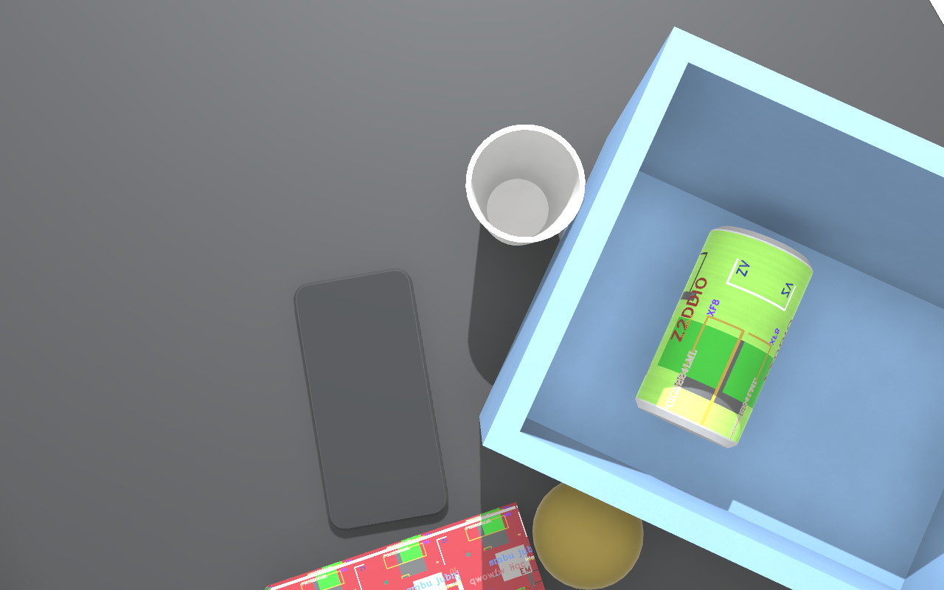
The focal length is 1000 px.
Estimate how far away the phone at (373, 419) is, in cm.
63.6
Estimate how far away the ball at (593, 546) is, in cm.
57.8
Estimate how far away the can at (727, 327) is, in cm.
58.1
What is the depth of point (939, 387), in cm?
64.4
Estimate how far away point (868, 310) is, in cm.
64.8
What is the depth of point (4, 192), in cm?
65.6
